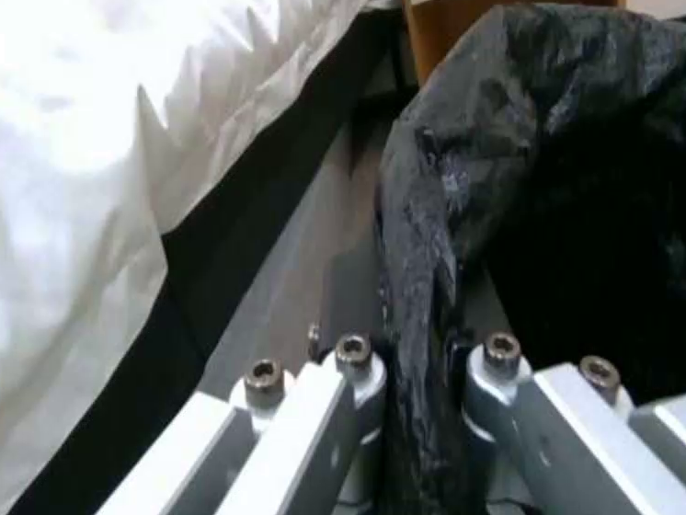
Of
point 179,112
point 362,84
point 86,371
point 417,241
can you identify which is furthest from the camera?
point 362,84

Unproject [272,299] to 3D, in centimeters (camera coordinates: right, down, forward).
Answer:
(-8.4, 3.7, 54.1)

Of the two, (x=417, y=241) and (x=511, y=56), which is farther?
(x=511, y=56)

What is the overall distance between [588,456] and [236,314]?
0.464 meters

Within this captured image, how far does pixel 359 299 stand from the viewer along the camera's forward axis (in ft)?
0.356

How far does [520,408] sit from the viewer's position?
84 millimetres

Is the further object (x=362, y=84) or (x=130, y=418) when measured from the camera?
(x=362, y=84)

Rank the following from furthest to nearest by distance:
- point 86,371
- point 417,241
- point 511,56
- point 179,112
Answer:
point 179,112 > point 86,371 > point 511,56 > point 417,241

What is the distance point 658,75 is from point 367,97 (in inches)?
49.63

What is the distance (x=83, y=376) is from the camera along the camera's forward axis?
0.944 ft

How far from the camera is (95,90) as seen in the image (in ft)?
0.936

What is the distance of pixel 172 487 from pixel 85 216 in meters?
0.244

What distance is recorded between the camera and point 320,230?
70.1cm

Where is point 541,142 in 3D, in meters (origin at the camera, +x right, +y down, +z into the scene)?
(0.059, -0.026, 0.132)

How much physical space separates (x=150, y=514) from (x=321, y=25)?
2.073 ft

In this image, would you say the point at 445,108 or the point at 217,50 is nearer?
the point at 445,108

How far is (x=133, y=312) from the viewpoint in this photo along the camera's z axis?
319mm

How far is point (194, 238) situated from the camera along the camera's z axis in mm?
440

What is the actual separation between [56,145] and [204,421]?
0.783ft

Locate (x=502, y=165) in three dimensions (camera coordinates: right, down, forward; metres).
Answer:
(0.041, -0.018, 0.114)

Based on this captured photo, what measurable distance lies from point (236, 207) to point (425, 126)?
41.4 cm

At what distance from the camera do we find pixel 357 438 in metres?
0.091

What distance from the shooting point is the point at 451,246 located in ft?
0.340
